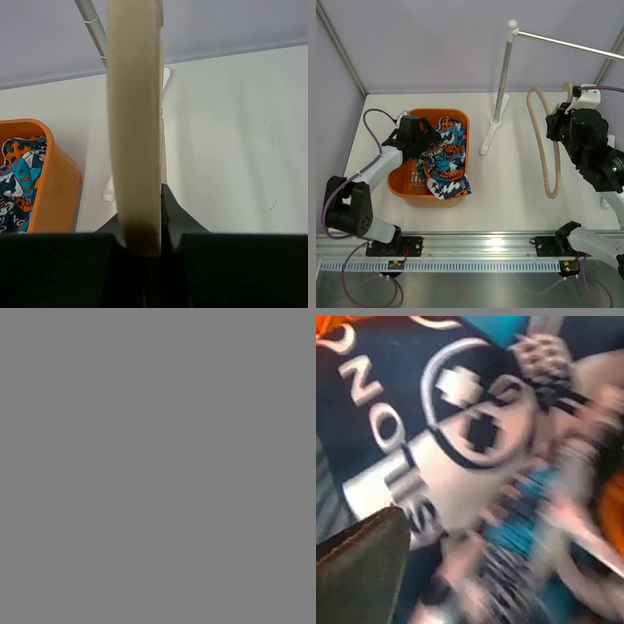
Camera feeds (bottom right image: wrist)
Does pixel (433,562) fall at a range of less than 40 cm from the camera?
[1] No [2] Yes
2
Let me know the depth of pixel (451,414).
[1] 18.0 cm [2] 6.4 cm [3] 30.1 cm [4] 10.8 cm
1
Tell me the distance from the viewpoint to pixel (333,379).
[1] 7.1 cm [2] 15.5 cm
2
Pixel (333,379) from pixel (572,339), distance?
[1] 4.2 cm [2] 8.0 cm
2
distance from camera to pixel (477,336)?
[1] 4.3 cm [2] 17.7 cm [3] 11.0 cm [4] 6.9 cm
2
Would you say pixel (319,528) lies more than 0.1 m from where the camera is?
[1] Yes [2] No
1
